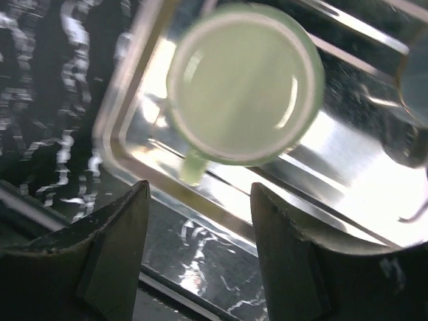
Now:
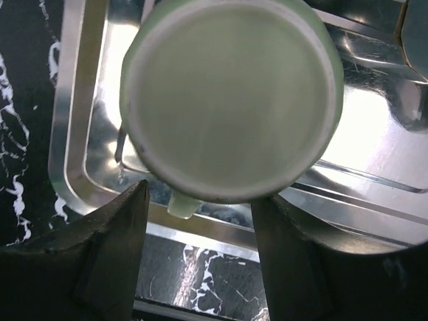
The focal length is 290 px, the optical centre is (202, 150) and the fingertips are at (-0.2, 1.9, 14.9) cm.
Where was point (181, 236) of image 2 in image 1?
[185, 210]
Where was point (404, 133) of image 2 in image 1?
[391, 162]
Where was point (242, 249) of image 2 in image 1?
[236, 238]
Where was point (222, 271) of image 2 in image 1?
[213, 254]
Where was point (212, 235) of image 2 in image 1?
[212, 216]
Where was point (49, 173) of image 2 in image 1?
[92, 132]
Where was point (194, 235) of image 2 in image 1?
[196, 211]
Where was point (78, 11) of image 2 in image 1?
[149, 13]
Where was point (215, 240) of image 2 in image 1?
[214, 222]
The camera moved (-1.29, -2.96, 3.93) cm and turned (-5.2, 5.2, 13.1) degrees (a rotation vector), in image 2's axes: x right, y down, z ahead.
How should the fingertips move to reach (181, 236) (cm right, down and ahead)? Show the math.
Same point in image 1: (185, 210)
Lens distortion: small
Without the rotation = (185, 210) rotated by (5.2, -5.2, -13.1) degrees = (170, 189)
Disparity in y = 189 - 236 = -47 px
Pixels from centre = 189 - 150 = 39 px
Depth = (focal length * move down - pixels from centre * move ahead) / disparity = (290 * (-2.96) - 39 * 3.93) / (-47) = (-858.4 - 153.27) / (-47) = -1011.67 / (-47) = 21.5 cm
Right of the camera = (x - centre x) * depth / focal length = (181 - 202) * 21.5 / 290 = -1.6 cm
Down from the camera = (y - centre y) * depth / focal length = (236 - 150) * 21.5 / 290 = 6.4 cm
Offset = (right, down, depth) - fingertips = (-1.6, 6.4, 21.5) - (-0.2, 1.9, 14.9) = (-1.4, 4.5, 6.6) cm
Between the fingers? no
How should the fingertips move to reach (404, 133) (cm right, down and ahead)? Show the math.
Same point in image 1: (391, 162)
Lens distortion: small
Without the rotation = (391, 162) rotated by (5.2, -5.2, -13.1) degrees = (352, 98)
Disparity in x = 352 - 404 = -52 px
Pixels from centre = 352 - 202 = 150 px
Depth = (focal length * move right - pixels from centre * move ahead) / disparity = (290 * (-1.29) - 150 * 3.93) / (-52) = (-374.1 - 589.5) / (-52) = -963.6 / (-52) = 18.5 cm
Right of the camera ≈ 13.1 cm
Down from the camera ≈ -1.1 cm
Offset = (right, down, depth) - fingertips = (13.1, -1.1, 18.5) - (-0.2, 1.9, 14.9) = (13.3, -3.0, 3.6) cm
Between the fingers? no
